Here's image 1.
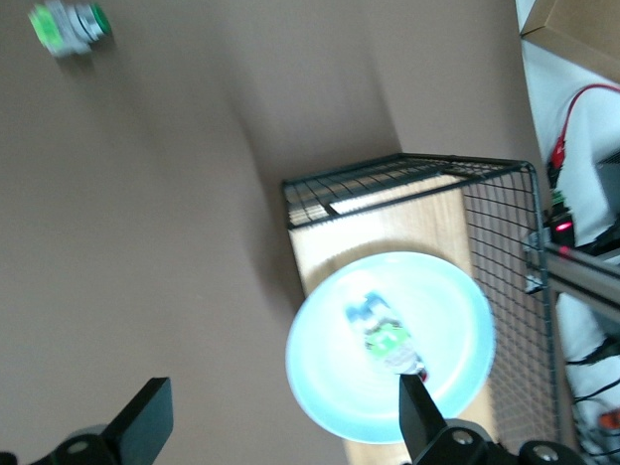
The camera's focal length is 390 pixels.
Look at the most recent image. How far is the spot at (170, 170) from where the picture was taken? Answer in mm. around 459 millimetres
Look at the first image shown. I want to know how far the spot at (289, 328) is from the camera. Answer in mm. around 518 millimetres
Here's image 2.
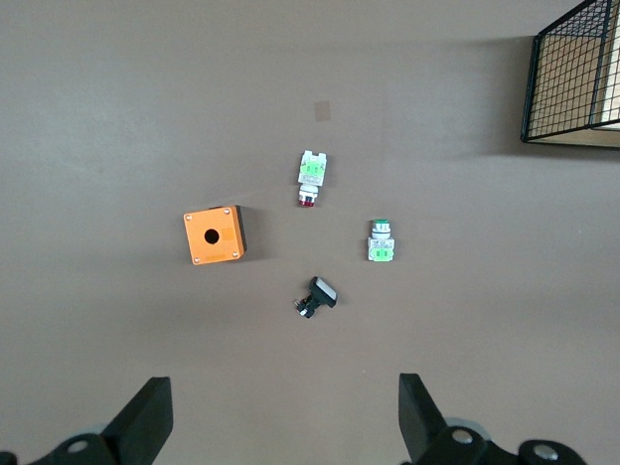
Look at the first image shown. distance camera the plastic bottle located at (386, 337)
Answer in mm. around 315 millimetres
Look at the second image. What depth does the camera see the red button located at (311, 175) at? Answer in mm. around 586 millimetres
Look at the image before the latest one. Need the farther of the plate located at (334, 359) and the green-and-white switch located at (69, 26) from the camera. the green-and-white switch
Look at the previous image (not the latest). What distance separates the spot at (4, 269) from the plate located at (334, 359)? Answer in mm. around 420 millimetres
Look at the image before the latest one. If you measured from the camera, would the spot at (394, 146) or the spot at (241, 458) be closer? the spot at (394, 146)
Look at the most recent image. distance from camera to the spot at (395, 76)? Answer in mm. around 590 millimetres
